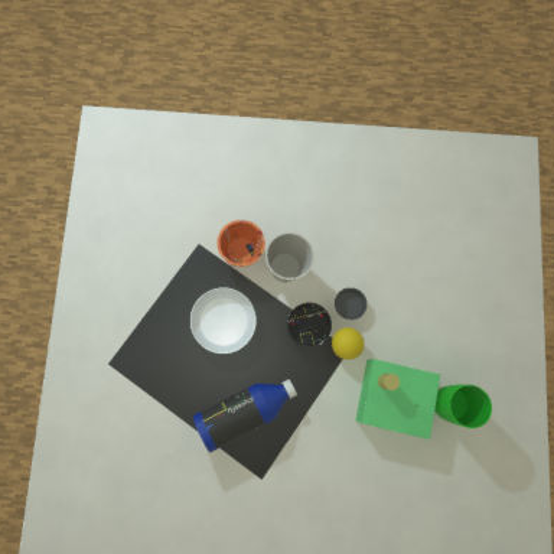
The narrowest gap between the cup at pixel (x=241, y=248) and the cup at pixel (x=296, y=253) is 0.8 cm.
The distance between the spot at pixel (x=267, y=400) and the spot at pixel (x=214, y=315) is 18.5 cm.
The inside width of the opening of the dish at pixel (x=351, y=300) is 5.6 cm.
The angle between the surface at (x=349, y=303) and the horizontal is 0°.
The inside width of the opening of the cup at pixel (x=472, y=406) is 6.6 cm.
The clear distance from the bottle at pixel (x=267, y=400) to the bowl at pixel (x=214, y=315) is 6.6 cm.
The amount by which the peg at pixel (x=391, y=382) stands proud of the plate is 3.8 cm.
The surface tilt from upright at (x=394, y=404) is 90°.
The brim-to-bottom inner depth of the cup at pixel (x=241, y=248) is 5.5 cm.
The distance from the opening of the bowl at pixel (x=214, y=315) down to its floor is 2.6 cm.
